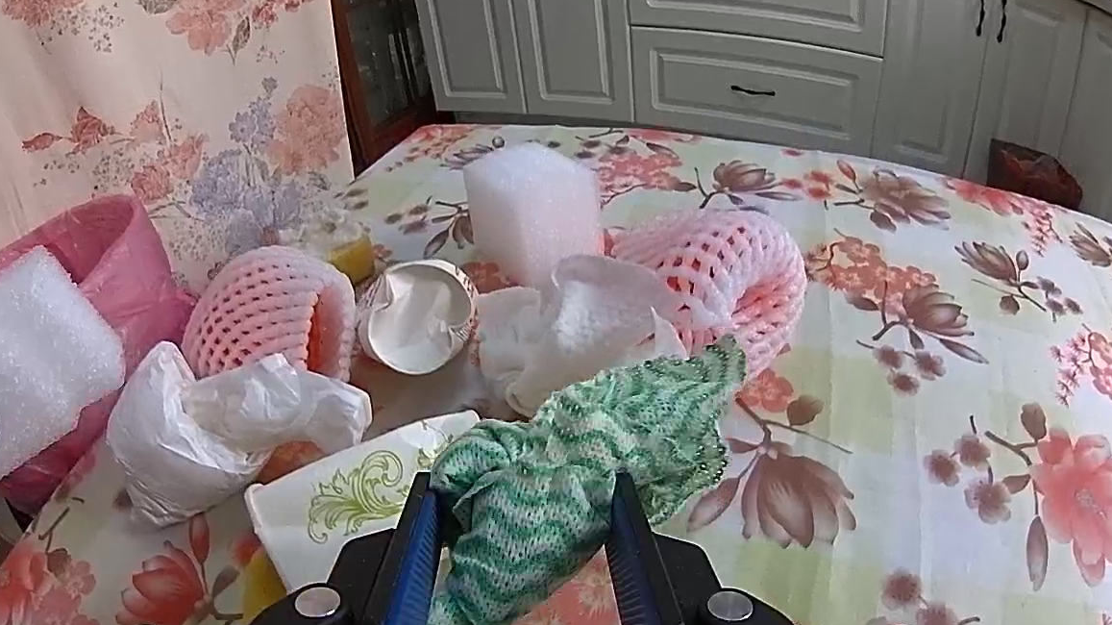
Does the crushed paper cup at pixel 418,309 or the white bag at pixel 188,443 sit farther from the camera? The crushed paper cup
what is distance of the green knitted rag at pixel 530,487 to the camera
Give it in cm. 11.6 cm
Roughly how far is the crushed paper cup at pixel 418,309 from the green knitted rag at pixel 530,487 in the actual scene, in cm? 16.7 cm
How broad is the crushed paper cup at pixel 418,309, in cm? 5.3 cm
